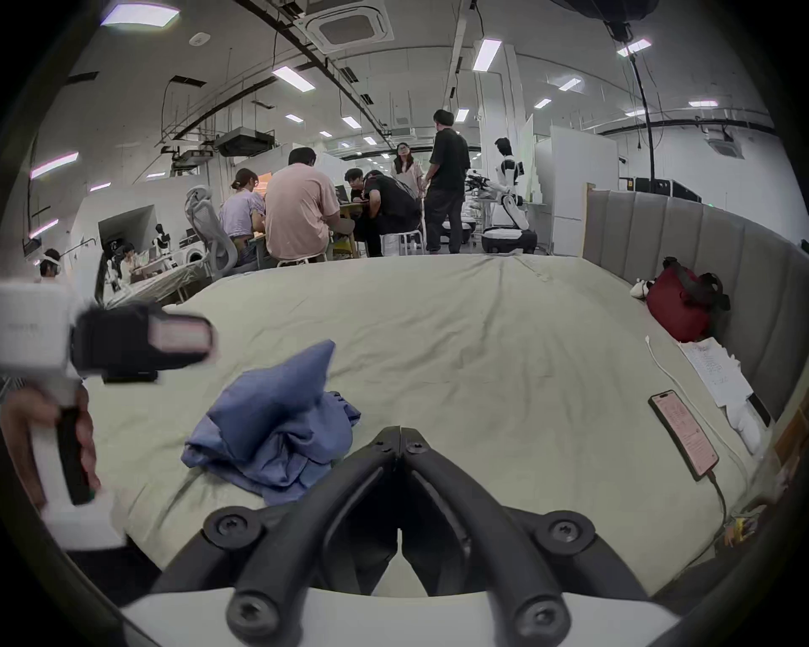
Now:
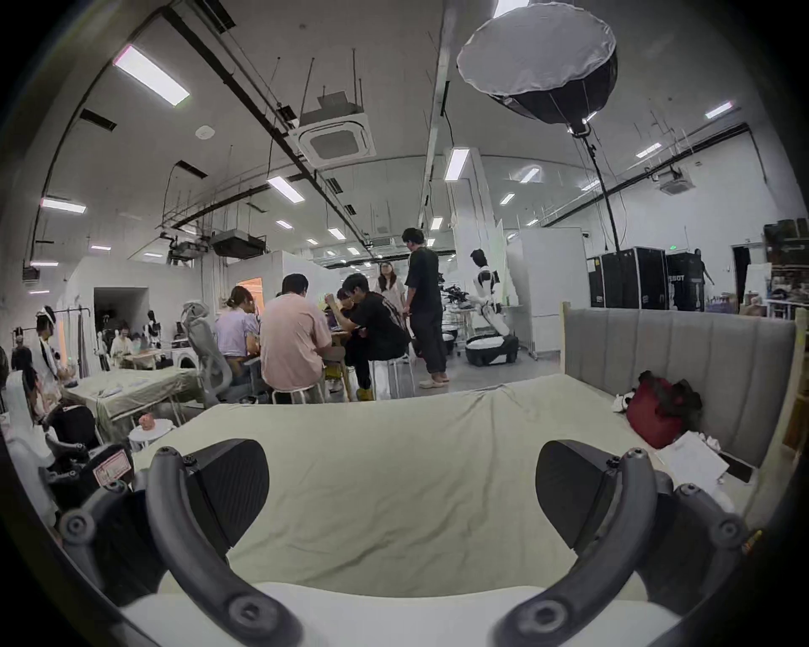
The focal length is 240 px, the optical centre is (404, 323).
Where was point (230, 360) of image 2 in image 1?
[236, 240]
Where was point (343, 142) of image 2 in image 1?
[356, 25]
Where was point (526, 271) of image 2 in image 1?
[553, 168]
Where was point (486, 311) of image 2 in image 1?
[507, 202]
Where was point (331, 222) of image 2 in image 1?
[345, 110]
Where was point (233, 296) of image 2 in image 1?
[238, 179]
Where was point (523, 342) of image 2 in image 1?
[542, 243]
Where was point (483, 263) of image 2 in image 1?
[508, 152]
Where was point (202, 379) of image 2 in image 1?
[208, 263]
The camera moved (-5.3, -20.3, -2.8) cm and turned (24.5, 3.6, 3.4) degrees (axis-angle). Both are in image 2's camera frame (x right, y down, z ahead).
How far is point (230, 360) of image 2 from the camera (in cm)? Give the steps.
In image 1: (236, 240)
Lens distortion: too large to triangulate
Estimated depth ≈ 155.8 cm
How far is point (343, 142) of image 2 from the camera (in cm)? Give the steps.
In image 1: (356, 25)
Lens distortion: too large to triangulate
Estimated depth ≈ 258.3 cm
